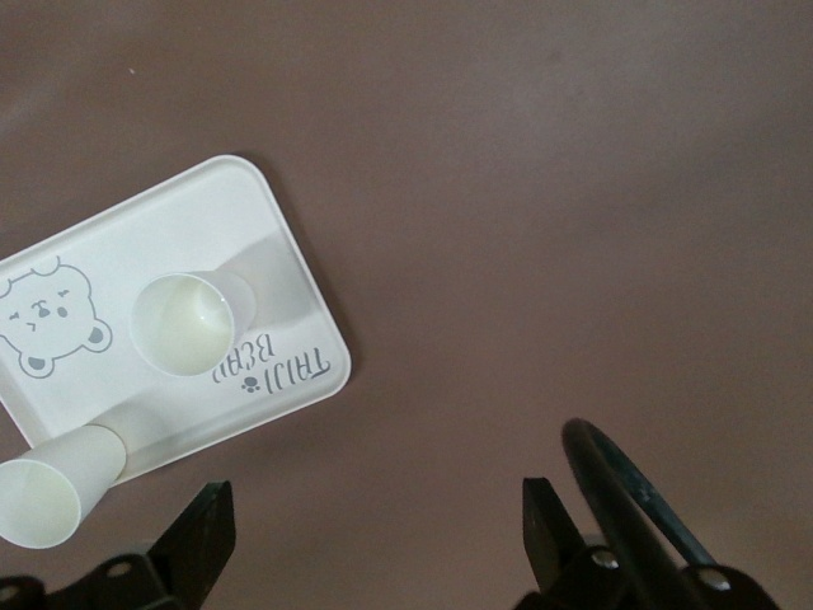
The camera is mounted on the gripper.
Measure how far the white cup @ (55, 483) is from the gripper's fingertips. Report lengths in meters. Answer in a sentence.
I'd put it at 0.353 meters.
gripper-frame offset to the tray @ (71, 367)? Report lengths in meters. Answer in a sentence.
The gripper should go 0.291 meters to the left, 0.027 meters down and 0.277 meters forward.
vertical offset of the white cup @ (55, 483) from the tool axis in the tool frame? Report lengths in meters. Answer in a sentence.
It's 0.103 meters down in the gripper's frame.
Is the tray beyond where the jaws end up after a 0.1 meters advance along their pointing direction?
yep
